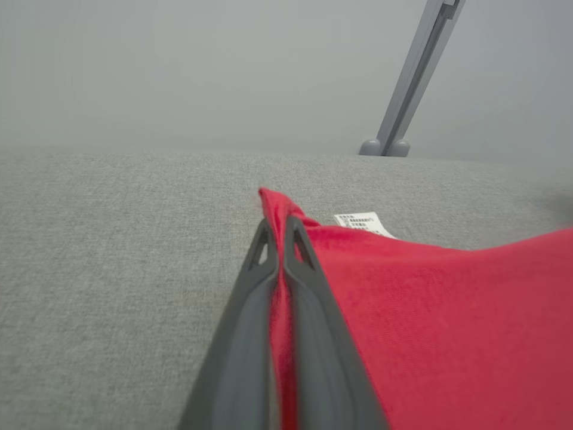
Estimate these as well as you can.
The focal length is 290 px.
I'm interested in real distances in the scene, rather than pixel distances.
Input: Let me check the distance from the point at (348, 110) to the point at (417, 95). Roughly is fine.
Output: Somewhere around 0.13 m.
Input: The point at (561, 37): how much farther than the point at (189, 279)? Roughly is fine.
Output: 0.33 m farther.
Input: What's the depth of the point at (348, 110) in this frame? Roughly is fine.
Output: Approximately 0.54 m.
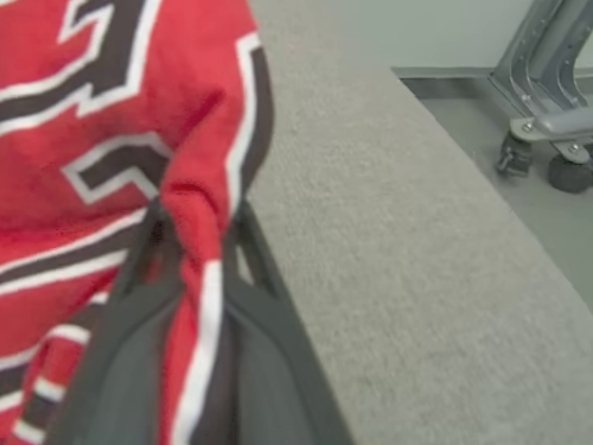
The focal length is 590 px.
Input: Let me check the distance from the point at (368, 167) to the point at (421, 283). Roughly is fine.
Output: Somewhere around 0.06 m.
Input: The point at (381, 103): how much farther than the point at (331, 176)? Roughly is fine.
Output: 0.05 m farther.
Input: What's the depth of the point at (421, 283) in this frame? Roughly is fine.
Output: Approximately 0.24 m.
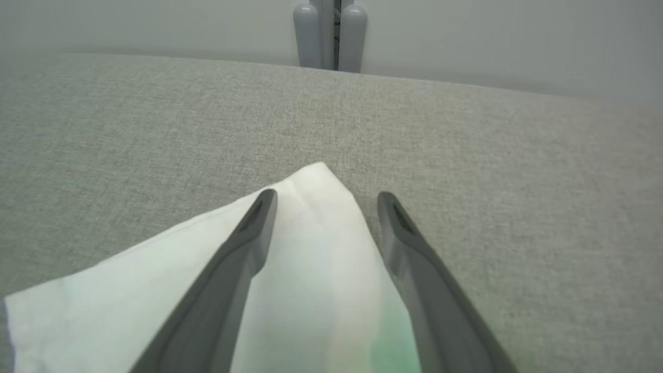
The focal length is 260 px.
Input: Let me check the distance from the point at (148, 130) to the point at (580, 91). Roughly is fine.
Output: Somewhere around 0.60 m.
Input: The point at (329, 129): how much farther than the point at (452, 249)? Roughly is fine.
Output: 0.03 m farther.
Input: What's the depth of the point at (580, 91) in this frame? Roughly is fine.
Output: Approximately 0.41 m.
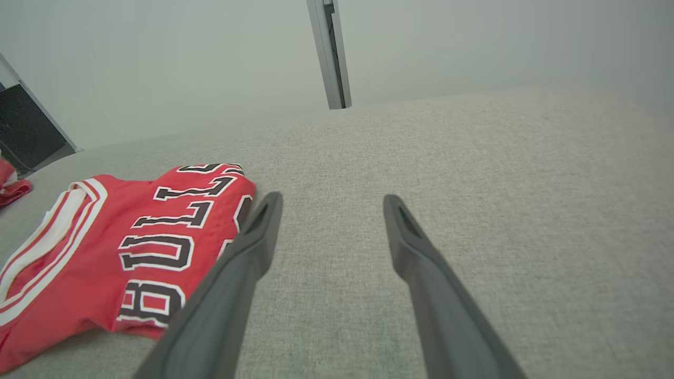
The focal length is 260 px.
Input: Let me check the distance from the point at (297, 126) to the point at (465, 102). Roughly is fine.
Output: Somewhere around 0.23 m.
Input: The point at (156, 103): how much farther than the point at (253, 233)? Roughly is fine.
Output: 0.68 m farther.
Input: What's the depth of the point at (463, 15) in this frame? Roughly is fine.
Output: Approximately 0.55 m.
